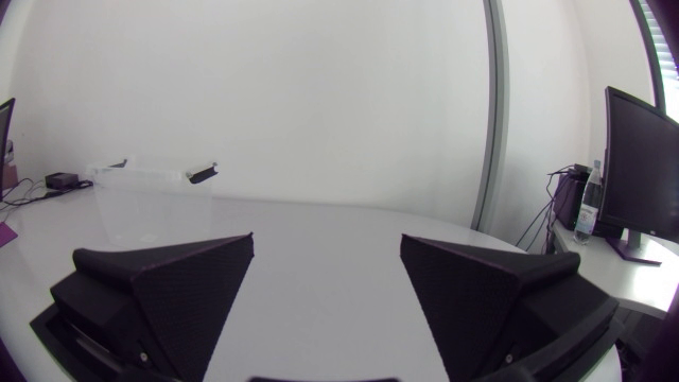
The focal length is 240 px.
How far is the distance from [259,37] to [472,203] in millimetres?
1022

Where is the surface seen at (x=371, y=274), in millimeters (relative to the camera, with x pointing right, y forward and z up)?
(76, 411, -174)

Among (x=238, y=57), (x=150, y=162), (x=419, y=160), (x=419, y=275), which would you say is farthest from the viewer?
(x=419, y=160)

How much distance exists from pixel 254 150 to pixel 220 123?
0.492 ft

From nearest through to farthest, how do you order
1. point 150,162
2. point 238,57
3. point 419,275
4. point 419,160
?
1. point 419,275
2. point 150,162
3. point 238,57
4. point 419,160

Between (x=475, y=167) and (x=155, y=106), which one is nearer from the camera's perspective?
(x=155, y=106)

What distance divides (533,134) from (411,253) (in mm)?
1215

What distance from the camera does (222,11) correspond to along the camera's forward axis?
0.635 metres

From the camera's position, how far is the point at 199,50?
0.663 metres

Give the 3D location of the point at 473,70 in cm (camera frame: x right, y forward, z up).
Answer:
(56.2, 75.4, 42.3)

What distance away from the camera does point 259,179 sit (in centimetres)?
78.5

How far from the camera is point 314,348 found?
23.7 centimetres

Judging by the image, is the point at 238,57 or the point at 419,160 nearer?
the point at 238,57

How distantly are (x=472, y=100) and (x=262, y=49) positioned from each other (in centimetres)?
78.6

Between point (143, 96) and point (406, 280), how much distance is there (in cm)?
101.7

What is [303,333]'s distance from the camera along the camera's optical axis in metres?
0.261

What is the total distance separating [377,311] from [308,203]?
1.720ft

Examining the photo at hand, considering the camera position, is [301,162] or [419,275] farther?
[301,162]

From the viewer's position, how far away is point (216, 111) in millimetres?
721

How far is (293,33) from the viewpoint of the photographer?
2.239 feet

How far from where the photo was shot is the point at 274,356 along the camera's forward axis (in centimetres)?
21.9

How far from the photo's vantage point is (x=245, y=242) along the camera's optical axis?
0.090 metres

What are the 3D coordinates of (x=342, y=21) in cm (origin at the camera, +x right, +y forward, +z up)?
(4.1, 68.4, 52.5)
